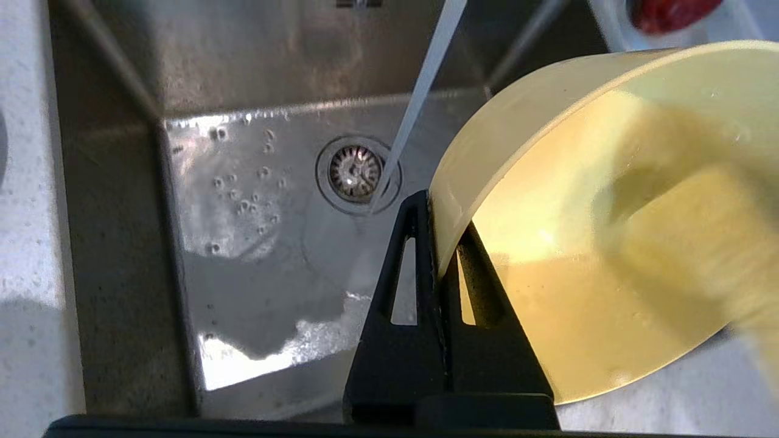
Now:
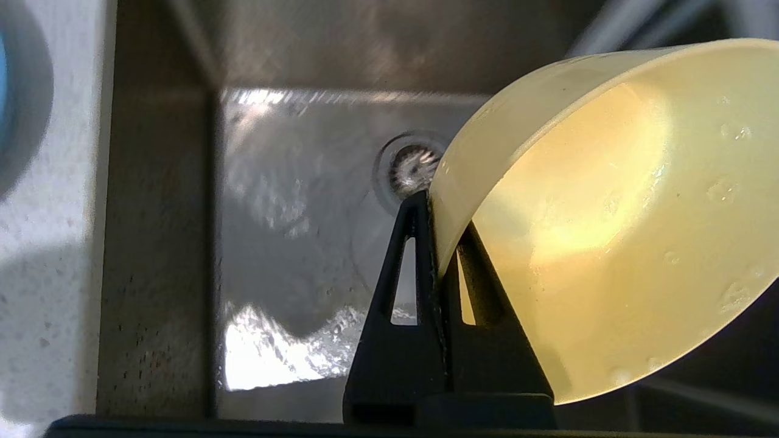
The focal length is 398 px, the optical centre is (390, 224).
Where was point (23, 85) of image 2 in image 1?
out of view
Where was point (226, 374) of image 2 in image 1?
[204, 376]
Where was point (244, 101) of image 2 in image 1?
[185, 126]
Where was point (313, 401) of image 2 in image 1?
[288, 387]
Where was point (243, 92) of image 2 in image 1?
[183, 119]
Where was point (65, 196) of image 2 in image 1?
[32, 222]
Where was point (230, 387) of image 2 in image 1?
[209, 387]
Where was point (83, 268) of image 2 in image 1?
[58, 279]
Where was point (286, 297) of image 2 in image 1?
[250, 298]
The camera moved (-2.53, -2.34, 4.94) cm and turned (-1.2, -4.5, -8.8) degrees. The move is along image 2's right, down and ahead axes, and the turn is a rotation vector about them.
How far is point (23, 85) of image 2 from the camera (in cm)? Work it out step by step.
Same point in image 1: out of view, so can't triangulate
Depth ≈ 22.5 cm
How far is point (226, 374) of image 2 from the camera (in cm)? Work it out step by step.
Same point in image 1: (204, 376)
Lens distortion: small
Corrected for the turn = (204, 376) rotated by (1.2, 4.5, 8.8) degrees = (223, 335)
Parallax in y = 335 - 374 = -39 px
Pixels from centre = 335 - 224 = 111 px
Depth = (focal length * move down - pixels from centre * move ahead) / parallax = (398 * (-2.34) - 111 * 4.94) / (-39) = (-931.32 - 548.34) / (-39) = -1479.66 / (-39) = 37.9 cm
